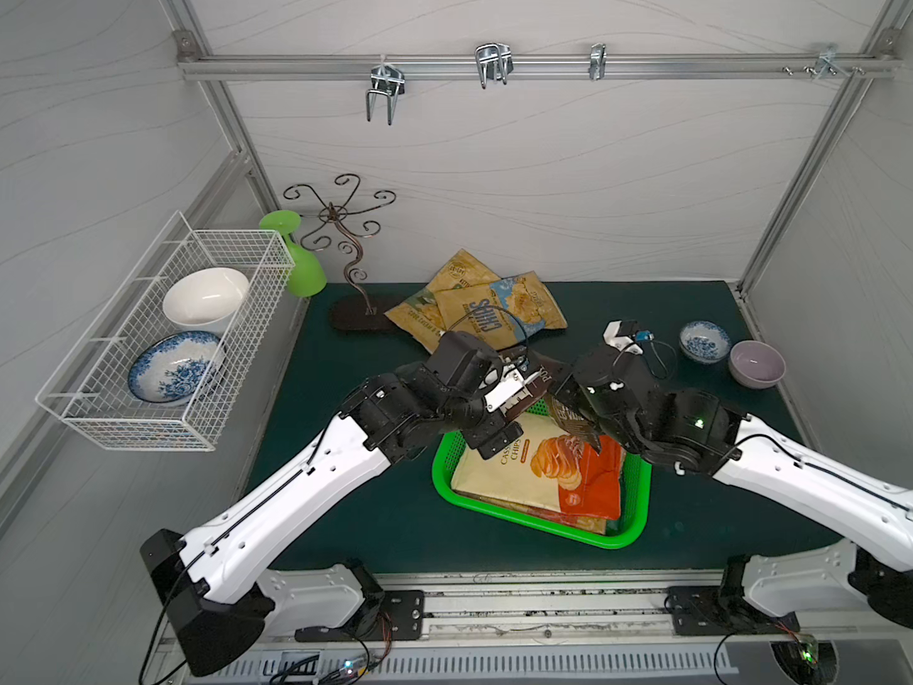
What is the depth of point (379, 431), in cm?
45.5
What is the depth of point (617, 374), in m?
0.46
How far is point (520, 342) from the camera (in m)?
1.12
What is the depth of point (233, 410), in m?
0.64
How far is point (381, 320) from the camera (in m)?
1.14
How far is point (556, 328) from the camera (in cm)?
113.3
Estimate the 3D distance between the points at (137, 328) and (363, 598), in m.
0.49
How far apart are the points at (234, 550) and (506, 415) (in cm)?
38.0
